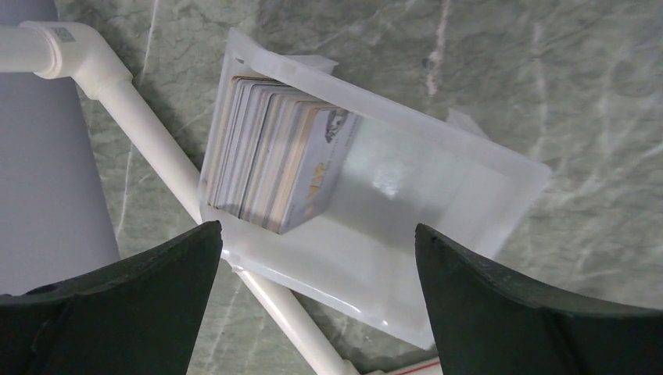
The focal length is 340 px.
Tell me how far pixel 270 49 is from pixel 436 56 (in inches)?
4.26

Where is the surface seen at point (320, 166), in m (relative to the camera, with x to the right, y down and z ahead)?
(-0.006, -0.015, 0.215)

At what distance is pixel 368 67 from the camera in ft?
0.715

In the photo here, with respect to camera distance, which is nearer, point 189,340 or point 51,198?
point 189,340

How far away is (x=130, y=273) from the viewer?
87 mm

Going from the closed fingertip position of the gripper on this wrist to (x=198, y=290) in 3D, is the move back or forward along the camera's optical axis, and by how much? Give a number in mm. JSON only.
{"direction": "back", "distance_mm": 26}

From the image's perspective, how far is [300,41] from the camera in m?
0.221

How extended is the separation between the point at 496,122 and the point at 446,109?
32 mm

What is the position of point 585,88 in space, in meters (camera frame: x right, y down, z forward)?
(0.151, -0.060, 0.197)

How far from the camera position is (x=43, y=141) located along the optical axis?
0.265 meters

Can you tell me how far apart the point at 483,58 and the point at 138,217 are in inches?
12.09

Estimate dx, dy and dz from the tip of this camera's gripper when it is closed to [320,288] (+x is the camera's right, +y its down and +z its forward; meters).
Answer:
(0.000, 0.039, 0.045)

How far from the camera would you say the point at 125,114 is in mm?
239

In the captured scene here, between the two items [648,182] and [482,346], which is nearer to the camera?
[482,346]

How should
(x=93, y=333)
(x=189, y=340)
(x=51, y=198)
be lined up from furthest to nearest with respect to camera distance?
(x=51, y=198) → (x=189, y=340) → (x=93, y=333)

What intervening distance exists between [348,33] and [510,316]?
19.2 centimetres

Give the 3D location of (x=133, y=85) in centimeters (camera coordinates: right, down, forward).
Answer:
(-14.7, -7.8, 25.0)

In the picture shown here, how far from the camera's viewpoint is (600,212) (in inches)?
8.70

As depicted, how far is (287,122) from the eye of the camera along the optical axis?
0.188 meters

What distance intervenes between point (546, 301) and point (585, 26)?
0.193 metres

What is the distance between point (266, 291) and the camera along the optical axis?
0.272 m

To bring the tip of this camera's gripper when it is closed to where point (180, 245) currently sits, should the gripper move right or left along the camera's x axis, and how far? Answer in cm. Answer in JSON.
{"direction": "left", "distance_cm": 4.3}

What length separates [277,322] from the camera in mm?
281

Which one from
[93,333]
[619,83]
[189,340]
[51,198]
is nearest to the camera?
[93,333]

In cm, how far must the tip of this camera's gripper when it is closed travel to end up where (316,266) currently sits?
6.7

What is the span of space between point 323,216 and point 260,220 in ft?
0.201
